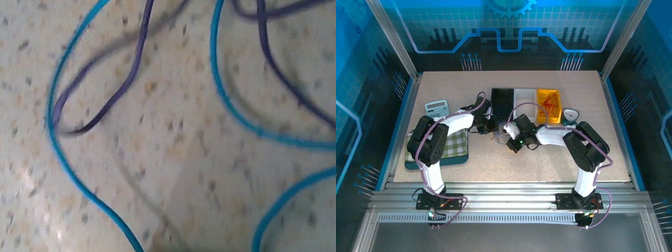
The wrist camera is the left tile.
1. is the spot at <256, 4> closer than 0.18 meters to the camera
Yes
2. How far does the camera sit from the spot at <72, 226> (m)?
0.100
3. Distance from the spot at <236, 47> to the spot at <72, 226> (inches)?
2.8
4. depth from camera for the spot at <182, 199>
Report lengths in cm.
9.5
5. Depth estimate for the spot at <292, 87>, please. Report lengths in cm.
9.4
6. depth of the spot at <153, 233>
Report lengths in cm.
9.5
